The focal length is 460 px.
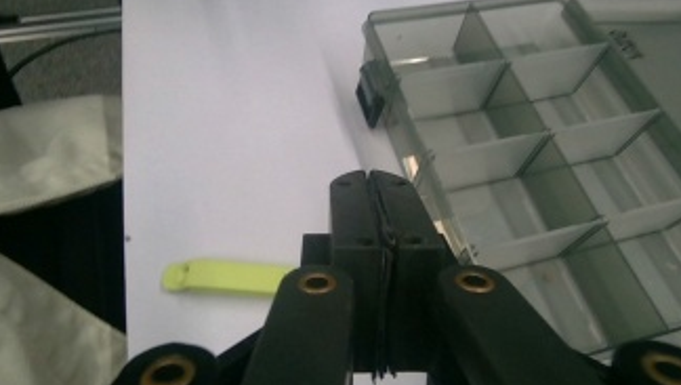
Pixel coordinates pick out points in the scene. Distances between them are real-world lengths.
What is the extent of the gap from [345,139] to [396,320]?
19.3 centimetres

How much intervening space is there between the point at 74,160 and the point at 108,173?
0.095 ft

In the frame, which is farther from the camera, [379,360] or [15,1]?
[15,1]

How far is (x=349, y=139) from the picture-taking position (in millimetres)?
263

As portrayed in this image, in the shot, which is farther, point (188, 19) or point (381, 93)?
point (188, 19)

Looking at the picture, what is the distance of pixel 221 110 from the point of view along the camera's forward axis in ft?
0.875

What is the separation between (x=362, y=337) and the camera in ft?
0.253

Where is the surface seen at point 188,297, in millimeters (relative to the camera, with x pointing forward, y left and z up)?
(214, 72, -49)

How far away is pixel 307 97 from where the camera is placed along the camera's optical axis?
0.904 ft

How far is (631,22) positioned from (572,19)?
0.063 metres

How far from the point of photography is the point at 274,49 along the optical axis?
29.3 centimetres

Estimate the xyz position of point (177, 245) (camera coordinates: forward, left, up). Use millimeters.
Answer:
(226, 81, -26)

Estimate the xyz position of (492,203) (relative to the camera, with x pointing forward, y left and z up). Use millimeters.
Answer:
(248, -82, -6)

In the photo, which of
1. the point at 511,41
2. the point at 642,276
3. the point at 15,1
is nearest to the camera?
the point at 642,276

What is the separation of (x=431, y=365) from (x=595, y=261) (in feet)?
0.541

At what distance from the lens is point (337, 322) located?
0.061 m

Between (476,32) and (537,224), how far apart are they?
0.114 m

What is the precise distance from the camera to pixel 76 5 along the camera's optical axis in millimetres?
1245

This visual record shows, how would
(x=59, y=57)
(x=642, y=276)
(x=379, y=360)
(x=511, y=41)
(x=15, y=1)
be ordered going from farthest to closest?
(x=15, y=1)
(x=59, y=57)
(x=511, y=41)
(x=642, y=276)
(x=379, y=360)

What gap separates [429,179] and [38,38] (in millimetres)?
1305

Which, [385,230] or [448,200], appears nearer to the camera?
[385,230]

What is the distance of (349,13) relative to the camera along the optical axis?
0.315m

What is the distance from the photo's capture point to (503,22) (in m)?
0.280
